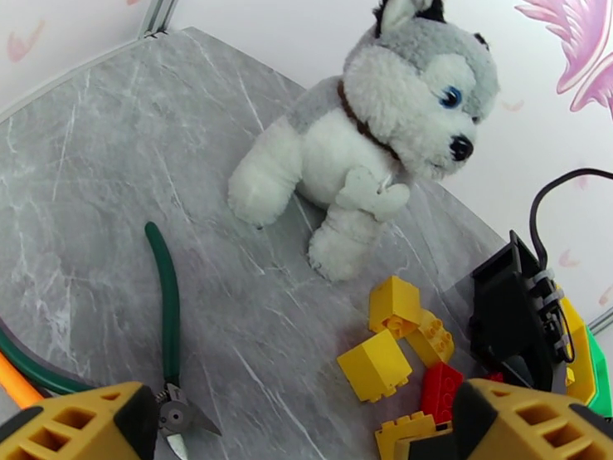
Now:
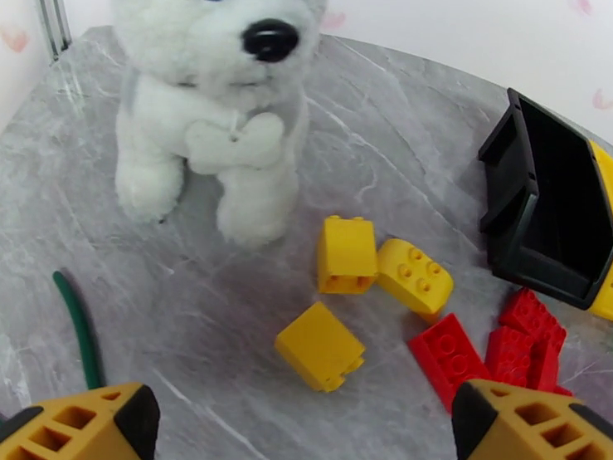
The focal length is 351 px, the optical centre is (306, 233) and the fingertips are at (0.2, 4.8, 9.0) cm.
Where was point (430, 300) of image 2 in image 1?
[442, 356]
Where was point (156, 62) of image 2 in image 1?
[387, 116]
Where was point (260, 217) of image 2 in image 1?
[350, 257]
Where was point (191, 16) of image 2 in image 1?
[431, 106]
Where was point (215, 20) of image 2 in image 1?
[442, 118]
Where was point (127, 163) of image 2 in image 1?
[256, 167]
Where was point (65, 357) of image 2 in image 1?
[136, 307]
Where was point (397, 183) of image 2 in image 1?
[421, 273]
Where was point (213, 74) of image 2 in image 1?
[423, 148]
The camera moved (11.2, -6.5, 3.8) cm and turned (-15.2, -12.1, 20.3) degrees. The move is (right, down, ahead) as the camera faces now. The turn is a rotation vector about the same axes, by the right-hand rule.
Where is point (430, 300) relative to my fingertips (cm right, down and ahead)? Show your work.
Same point in image 1: (442, 356)
Lens distortion: too large to triangulate
Depth ≈ 21.8 cm
Right of the camera ≈ 8.3 cm
Down from the camera ≈ 4.4 cm
From the fingertips = (right, down, depth) - fingertips = (8.3, 4.4, 21.8) - (0.2, 4.8, 9.0) = (8.1, -0.4, 12.8) cm
If I closed now, would that point be between the fingertips? no
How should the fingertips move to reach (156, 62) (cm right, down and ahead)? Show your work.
Same point in image 1: (387, 116)
Lens distortion: too large to triangulate
Depth ≈ 12.1 cm
Right of the camera ≈ -6.2 cm
Down from the camera ≈ -7.0 cm
From the fingertips = (right, down, depth) - fingertips = (-6.2, -7.0, 12.1) - (0.2, 4.8, 9.0) = (-6.4, -11.8, 3.1) cm
If I closed now, would that point be between the fingertips? no
